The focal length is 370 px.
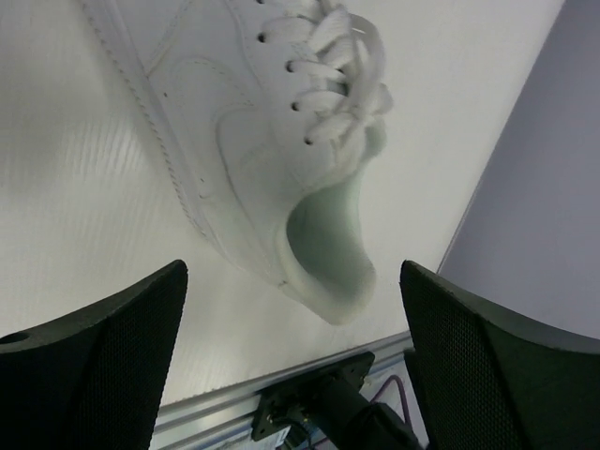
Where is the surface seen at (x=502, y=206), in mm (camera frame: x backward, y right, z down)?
(-596, 328, -33)

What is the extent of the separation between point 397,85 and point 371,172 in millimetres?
78

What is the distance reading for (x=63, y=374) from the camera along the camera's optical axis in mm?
72

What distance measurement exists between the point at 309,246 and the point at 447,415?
0.394ft

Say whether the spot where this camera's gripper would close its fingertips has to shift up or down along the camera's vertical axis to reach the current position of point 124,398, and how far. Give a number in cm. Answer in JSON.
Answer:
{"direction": "down", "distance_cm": 2.7}

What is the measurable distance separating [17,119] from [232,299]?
0.604 feet

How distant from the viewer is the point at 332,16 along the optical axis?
13.7 centimetres

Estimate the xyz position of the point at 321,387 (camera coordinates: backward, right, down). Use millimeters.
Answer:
(-433, 24, 190)

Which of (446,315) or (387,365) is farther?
(387,365)

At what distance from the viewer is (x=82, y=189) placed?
187 millimetres

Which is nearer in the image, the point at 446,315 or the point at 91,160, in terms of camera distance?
the point at 446,315

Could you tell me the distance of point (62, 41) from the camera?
6.17 inches

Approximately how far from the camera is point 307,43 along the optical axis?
13.6cm

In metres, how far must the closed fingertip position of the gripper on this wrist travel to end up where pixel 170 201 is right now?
0.110

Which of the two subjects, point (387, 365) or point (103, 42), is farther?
point (387, 365)

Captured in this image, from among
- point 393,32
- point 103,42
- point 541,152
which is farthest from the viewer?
point 541,152

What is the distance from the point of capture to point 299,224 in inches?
8.09

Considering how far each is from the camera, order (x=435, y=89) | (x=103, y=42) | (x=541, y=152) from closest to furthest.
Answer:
(x=103, y=42) → (x=435, y=89) → (x=541, y=152)

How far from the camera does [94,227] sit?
199 millimetres

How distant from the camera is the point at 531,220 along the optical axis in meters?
0.568

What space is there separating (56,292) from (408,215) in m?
0.346

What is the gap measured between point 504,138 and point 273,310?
0.417 meters

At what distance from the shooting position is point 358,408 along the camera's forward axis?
0.406m

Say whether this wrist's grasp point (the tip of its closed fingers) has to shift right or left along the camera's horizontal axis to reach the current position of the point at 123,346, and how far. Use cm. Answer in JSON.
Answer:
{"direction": "left", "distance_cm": 4.3}

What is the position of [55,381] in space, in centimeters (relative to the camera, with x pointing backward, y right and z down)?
(-7.0, -4.7, 3.0)

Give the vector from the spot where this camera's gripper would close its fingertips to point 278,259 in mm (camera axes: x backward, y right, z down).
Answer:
(-26, -7, -3)

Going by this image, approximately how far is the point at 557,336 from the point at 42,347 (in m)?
0.100
